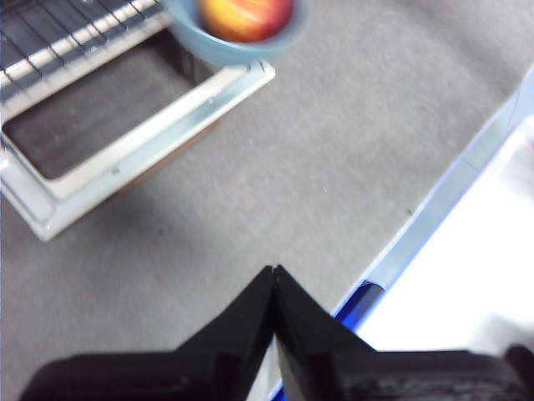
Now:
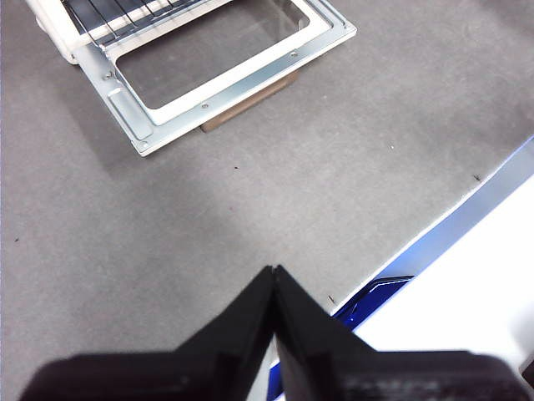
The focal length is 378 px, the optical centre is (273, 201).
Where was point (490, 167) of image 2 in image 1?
[419, 200]
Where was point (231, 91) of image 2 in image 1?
[146, 150]
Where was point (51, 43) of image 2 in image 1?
out of view
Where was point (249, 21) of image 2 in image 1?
[161, 62]
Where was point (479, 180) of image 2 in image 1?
[411, 214]
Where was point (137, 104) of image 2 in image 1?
[32, 177]
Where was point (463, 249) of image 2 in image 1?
[405, 289]
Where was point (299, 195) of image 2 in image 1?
[235, 254]
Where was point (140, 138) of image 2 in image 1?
[40, 220]
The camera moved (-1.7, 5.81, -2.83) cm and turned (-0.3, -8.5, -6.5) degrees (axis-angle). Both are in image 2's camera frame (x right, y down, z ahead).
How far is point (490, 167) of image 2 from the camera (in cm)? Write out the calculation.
In image 1: (419, 200)
Lens distortion: small
Without the rotation = (419, 200) rotated by (0.3, 8.5, 6.5) degrees = (487, 219)
Disparity in y = 219 - 167 = 52 px
Pixels from centre = 219 - 201 = 18 px
Depth = (focal length * move down - pixels from centre * move ahead) / disparity = (378 * 5.81 - 18 * (-2.83)) / 52 = (2196.18 - (-50.94)) / 52 = 2247.12 / 52 = 43.2 cm
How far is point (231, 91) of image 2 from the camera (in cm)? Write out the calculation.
In image 1: (146, 150)
Lens distortion: small
Without the rotation = (146, 150) rotated by (0.3, 8.5, 6.5) degrees = (212, 139)
Disparity in y = 139 - 91 = 48 px
Pixels from centre = 139 - 201 = -62 px
Depth = (focal length * move down - pixels from centre * move ahead) / disparity = (378 * 5.81 - (-62) * (-2.83)) / 48 = (2196.18 - 175.46) / 48 = 2020.72 / 48 = 42.1 cm
